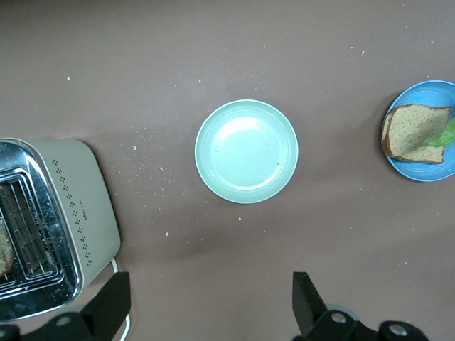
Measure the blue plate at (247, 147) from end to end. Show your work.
Actual span ≈ 19.7 cm
Edges: (209, 188), (282, 115)
Apparent span = √((282 - 209)² + (188 - 115)²) = 103 px
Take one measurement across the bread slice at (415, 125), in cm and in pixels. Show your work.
Actual span ≈ 10.5 cm
Edges: (412, 160), (418, 104)
Apparent span = √((418 - 412)² + (160 - 104)²) = 56 px
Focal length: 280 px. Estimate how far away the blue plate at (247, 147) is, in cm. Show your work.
Distance = focal length · actual span / apparent span = 280 · 19.7 / 103 = 53.6 cm
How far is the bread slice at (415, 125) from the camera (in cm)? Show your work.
Distance = focal length · actual span / apparent span = 280 · 10.5 / 56 = 52.5 cm
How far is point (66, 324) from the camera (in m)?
0.100
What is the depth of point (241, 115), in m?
0.532
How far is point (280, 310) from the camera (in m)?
0.592
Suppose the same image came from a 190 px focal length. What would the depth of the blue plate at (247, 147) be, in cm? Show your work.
Distance = focal length · actual span / apparent span = 190 · 19.7 / 103 = 36.3 cm
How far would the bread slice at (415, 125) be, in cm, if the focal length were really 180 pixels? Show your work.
Distance = focal length · actual span / apparent span = 180 · 10.5 / 56 = 33.8 cm
